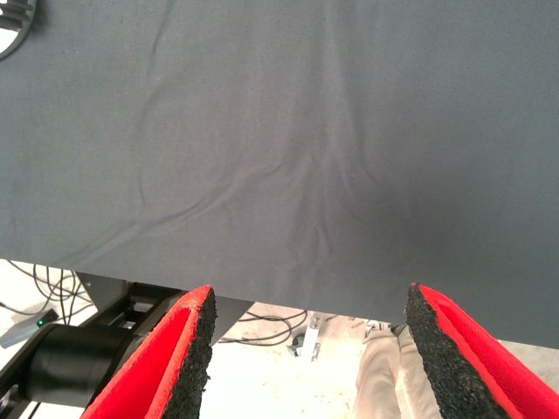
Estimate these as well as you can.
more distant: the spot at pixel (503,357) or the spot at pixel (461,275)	the spot at pixel (461,275)
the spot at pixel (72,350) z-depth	538 millimetres
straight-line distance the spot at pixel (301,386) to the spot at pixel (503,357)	1667 millimetres
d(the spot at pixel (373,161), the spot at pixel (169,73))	176 millimetres
